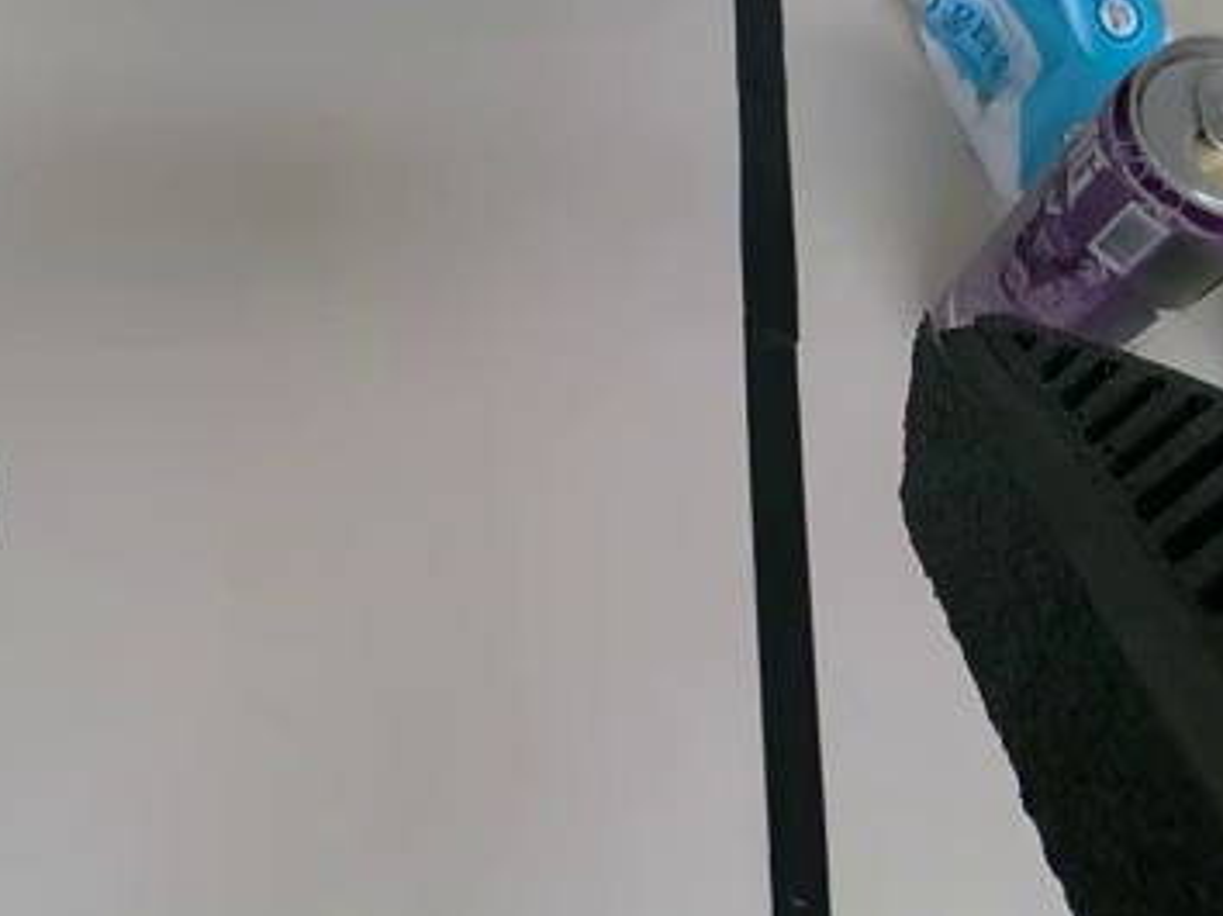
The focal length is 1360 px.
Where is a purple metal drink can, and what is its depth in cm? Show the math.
Location: (1203, 160)
Endpoints: (1064, 145), (1208, 290)
Apparent size = sqrt((1208 - 1064)^2 + (290 - 145)^2) = 204 px
Physical size ≈ 5.3 cm
Distance from the camera = focal length * physical size / apparent size = 1360 * 5.3 / 204 = 35.3 cm
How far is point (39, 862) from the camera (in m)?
0.388
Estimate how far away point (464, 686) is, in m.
0.417
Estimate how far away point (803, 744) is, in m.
0.417
